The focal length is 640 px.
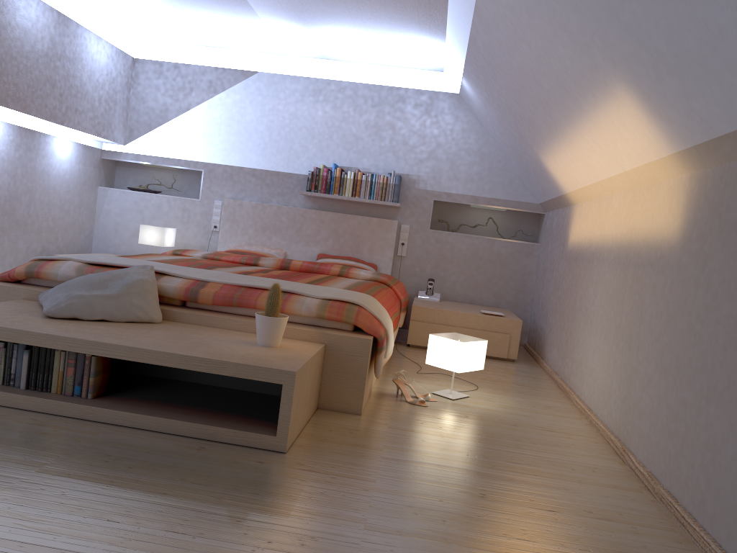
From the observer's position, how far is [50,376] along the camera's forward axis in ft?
8.19

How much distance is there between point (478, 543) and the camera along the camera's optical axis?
1.82 m

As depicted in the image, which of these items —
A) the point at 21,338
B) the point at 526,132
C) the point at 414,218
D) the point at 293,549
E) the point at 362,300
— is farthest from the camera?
the point at 414,218

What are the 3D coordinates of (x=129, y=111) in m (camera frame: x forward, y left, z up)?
(6.11, 2.29, 1.58)

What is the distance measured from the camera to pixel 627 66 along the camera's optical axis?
2417 millimetres

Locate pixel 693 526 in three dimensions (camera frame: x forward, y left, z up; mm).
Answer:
(2046, -1042, -802)

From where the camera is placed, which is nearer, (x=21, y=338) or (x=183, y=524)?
(x=183, y=524)

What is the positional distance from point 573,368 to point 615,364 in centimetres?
85

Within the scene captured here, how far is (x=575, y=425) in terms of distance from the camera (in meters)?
3.28

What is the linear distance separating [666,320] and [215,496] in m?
1.84

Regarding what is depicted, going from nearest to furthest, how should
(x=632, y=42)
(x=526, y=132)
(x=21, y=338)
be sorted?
(x=632, y=42)
(x=21, y=338)
(x=526, y=132)

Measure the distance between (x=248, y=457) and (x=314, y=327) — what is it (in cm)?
92

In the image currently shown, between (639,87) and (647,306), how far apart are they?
95 centimetres

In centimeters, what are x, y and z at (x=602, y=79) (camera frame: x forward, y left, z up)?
(271, -99, 83)

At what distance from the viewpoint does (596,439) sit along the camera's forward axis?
10.0 ft

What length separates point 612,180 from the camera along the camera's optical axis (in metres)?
3.45

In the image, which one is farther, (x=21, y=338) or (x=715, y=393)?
(x=21, y=338)

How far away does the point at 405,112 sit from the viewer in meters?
5.86

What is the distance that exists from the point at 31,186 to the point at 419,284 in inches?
133

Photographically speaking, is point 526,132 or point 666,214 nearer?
point 666,214

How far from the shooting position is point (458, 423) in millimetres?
3027

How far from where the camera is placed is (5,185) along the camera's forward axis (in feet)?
15.9

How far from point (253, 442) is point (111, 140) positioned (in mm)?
4432
